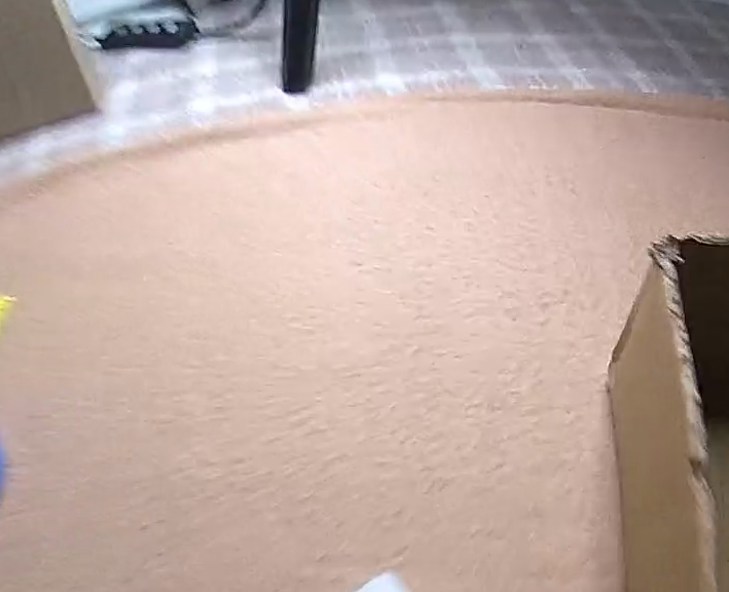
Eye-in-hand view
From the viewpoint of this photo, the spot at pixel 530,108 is 12 inches away.
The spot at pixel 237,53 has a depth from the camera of 14 inches.
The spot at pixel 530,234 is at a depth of 10 inches.
